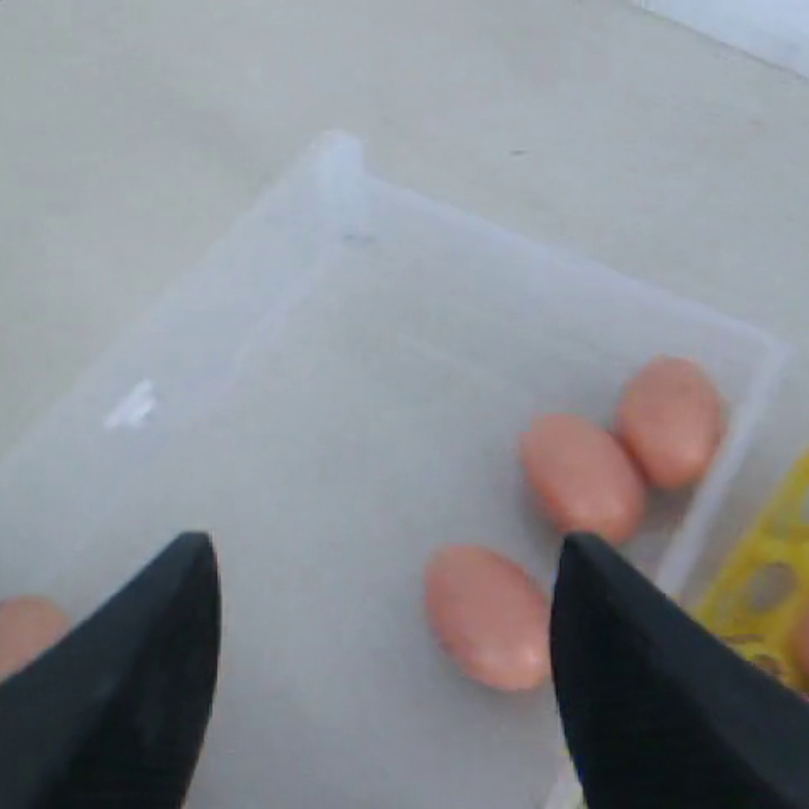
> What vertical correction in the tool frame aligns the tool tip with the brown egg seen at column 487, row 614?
down 11.5 cm
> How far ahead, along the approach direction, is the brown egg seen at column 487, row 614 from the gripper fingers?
~14.8 cm
